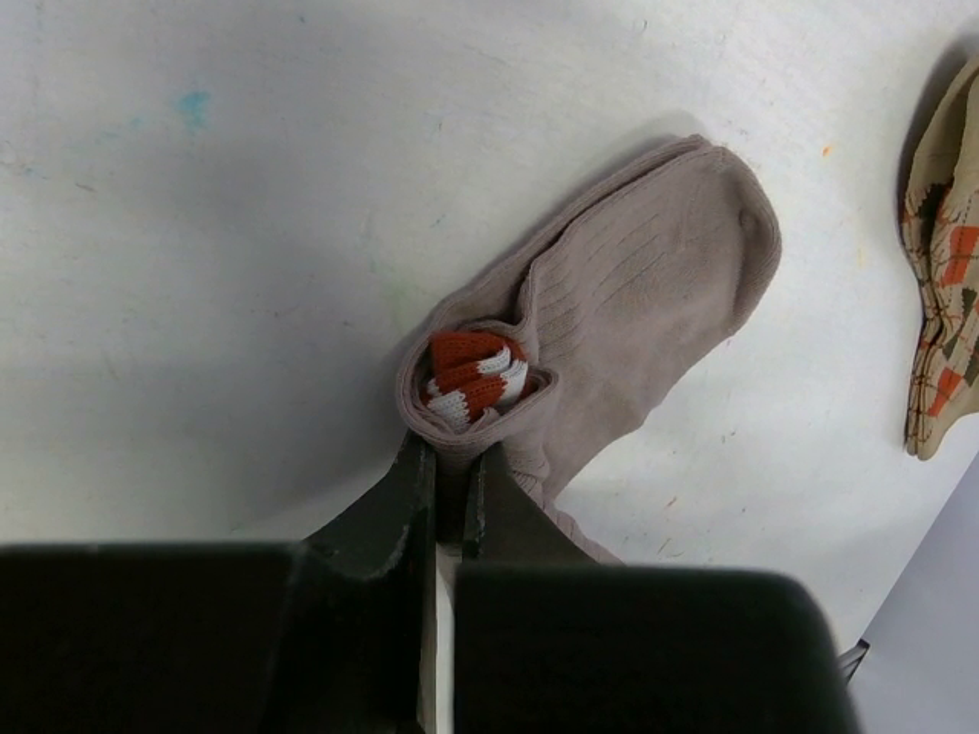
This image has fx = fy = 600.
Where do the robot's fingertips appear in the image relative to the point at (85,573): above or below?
above
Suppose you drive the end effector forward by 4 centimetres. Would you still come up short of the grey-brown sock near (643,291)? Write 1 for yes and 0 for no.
1
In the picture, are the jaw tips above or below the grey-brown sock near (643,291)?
below
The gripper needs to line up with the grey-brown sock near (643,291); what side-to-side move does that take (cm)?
right: 5.2 centimetres
